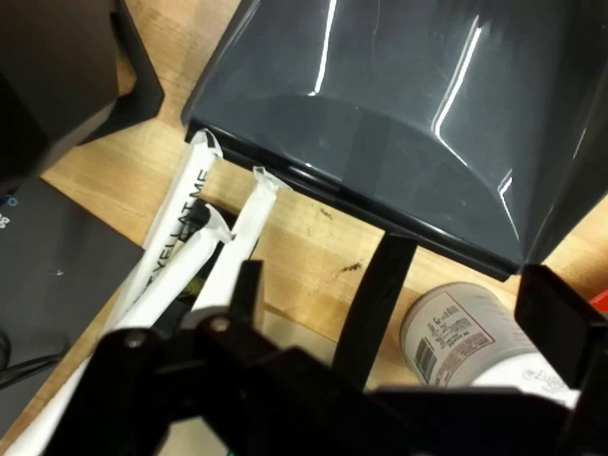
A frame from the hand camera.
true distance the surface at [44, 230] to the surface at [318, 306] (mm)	168
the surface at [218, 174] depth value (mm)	271
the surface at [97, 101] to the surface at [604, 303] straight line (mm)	312
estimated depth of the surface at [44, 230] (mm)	262
